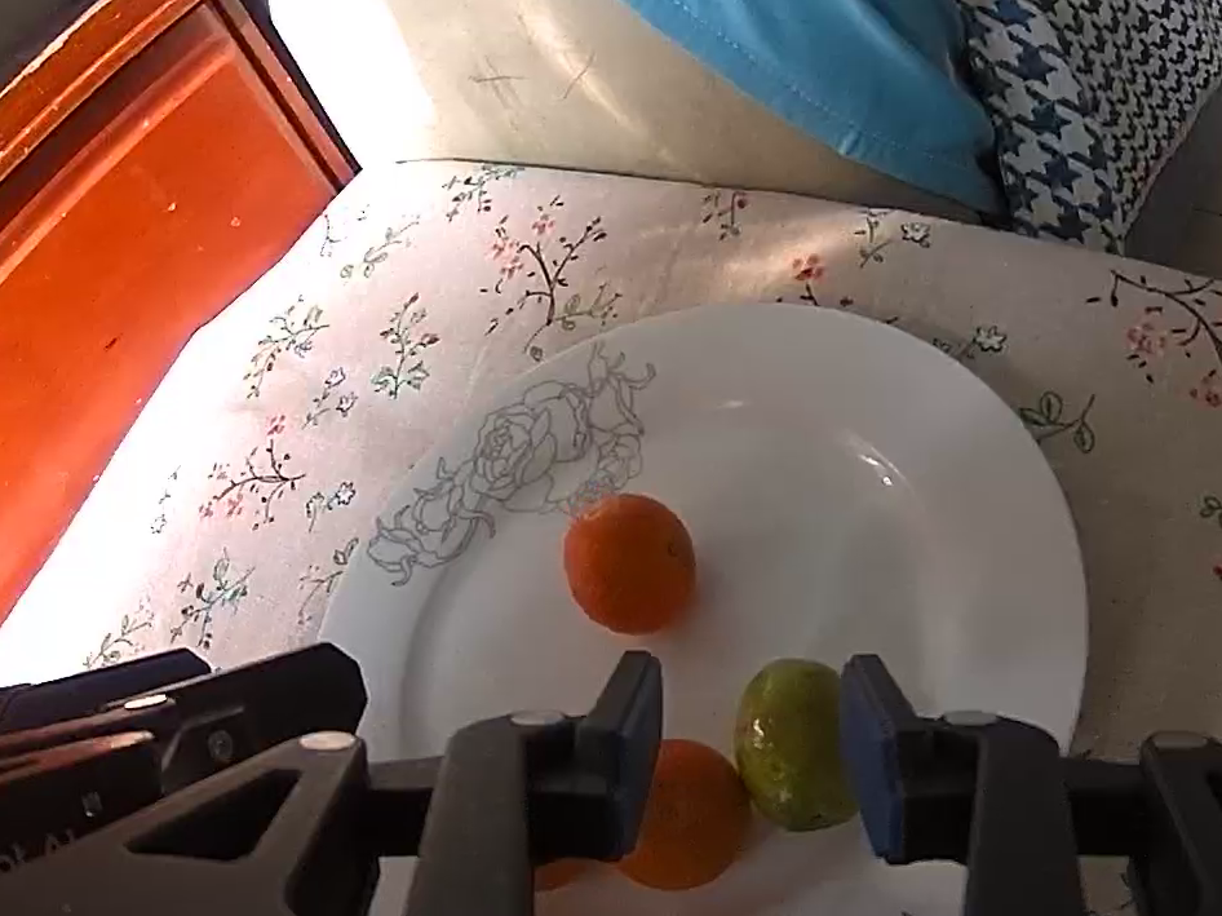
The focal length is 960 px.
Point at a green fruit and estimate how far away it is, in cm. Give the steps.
Location: (787, 726)
Endpoints: (779, 660), (801, 830)
Apparent size = √((801 - 779)² + (830 - 660)²) = 171 px
True size ≈ 3.4 cm
Distance from the camera = focal length × true size / apparent size = 960 × 3.4 / 171 = 19.1 cm
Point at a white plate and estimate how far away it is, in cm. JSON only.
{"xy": [858, 494], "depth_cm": 23.4}
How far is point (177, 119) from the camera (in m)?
0.37
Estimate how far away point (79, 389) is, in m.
0.37
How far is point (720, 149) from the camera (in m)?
0.32
